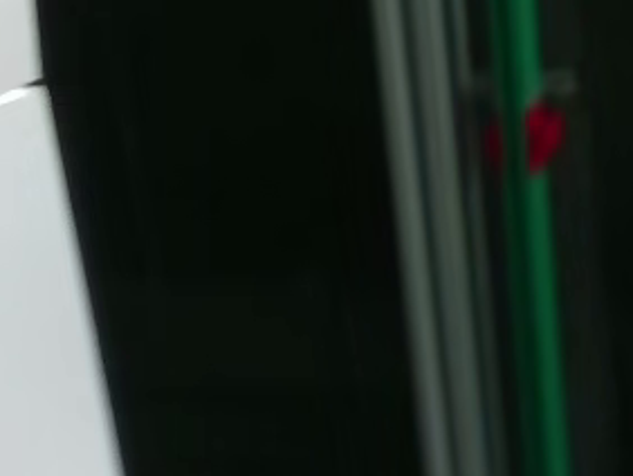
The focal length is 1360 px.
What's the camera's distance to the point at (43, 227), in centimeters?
About 80.9 cm.
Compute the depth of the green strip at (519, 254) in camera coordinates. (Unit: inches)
Looks like 86.8 in.
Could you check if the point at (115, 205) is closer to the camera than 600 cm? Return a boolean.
true
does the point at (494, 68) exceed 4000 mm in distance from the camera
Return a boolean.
false
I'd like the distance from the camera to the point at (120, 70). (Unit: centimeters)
The point at (120, 70) sits about 248.6 cm away.
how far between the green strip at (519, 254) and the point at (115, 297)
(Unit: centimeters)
The distance is about 85.8 cm.
